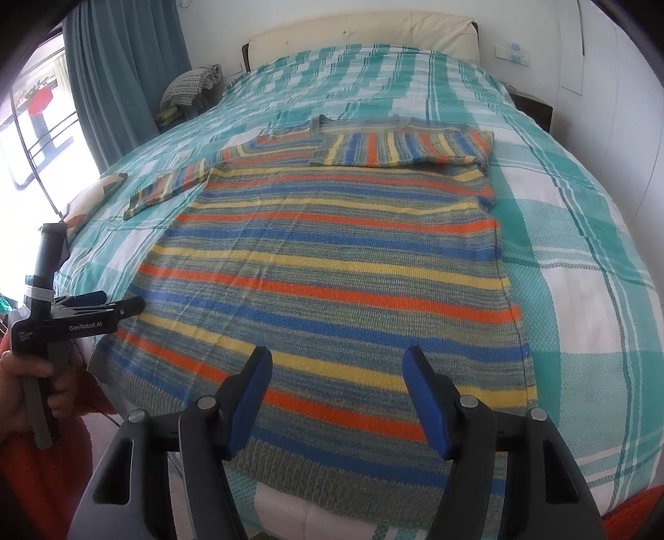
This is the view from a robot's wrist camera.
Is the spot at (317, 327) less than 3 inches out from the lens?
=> No.
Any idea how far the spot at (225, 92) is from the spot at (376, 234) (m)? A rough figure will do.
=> 2.23
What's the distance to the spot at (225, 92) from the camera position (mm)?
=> 1506
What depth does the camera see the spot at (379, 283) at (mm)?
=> 172
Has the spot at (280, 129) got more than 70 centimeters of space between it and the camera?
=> No.
